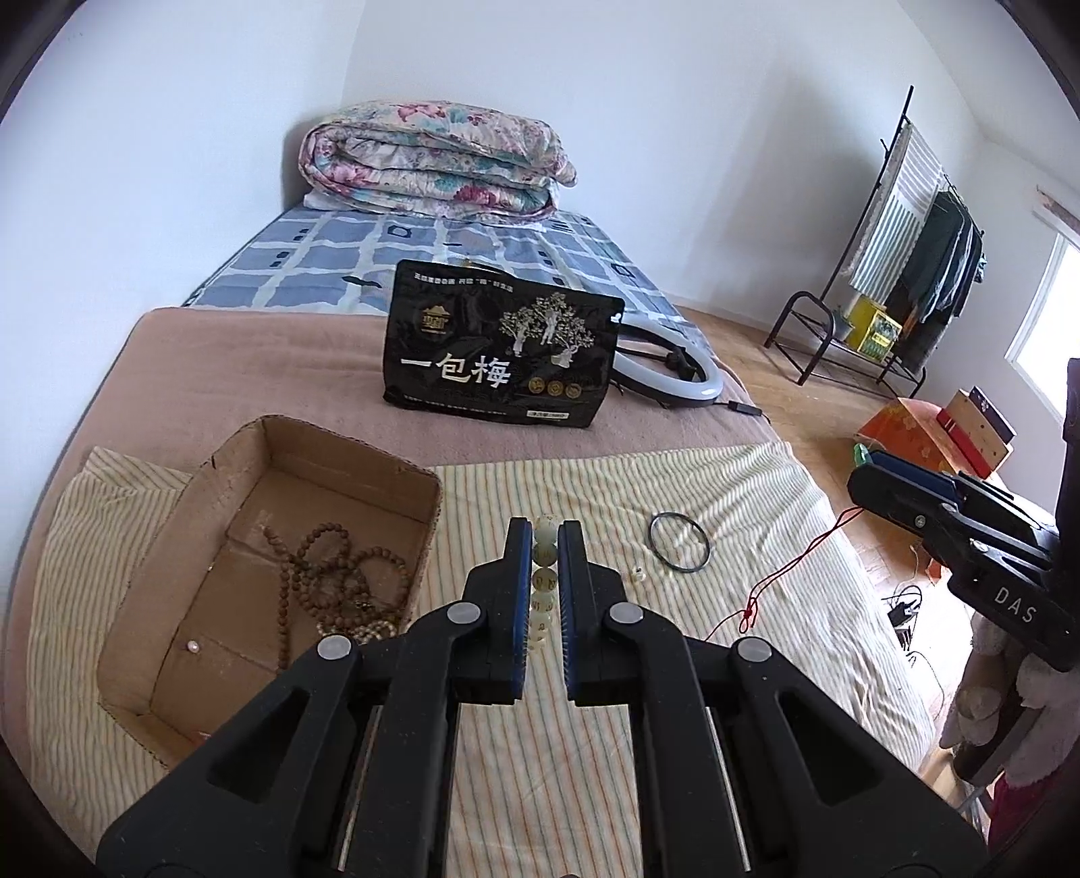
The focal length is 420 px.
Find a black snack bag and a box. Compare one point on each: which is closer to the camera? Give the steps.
Black snack bag: at (478, 342), depth ≈ 40.8 cm
Box: at (204, 583), depth ≈ 21.4 cm
Depths: 21.4 < 40.8
Answer: box
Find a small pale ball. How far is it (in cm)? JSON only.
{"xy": [545, 580], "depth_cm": 12.0}
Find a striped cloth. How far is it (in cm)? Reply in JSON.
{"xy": [545, 742], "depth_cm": 22.1}
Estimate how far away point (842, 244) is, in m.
1.764
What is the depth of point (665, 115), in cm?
126.6
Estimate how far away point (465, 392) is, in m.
0.423
